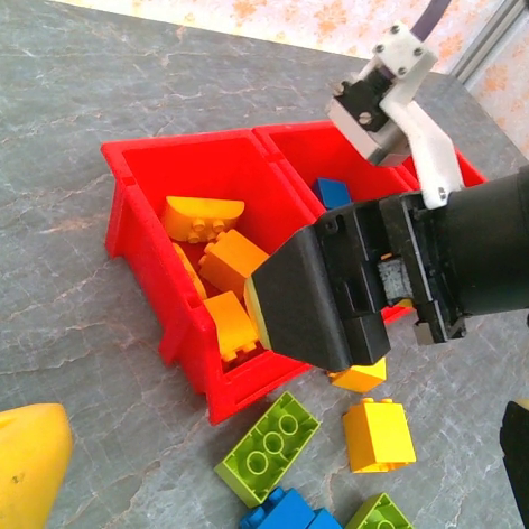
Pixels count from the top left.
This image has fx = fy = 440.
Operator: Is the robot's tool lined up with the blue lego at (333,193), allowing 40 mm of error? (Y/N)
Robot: N.
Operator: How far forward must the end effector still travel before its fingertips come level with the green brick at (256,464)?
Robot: Roughly 113 mm.
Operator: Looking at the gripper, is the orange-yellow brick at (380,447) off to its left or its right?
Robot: Right.
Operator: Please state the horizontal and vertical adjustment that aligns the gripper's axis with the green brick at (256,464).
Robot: Left 15 mm / down 150 mm.
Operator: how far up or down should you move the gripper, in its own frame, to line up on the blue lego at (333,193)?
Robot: Down 50 mm.
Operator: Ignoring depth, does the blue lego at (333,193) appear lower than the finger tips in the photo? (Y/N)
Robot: N.
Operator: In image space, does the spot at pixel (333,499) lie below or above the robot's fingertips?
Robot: Below.
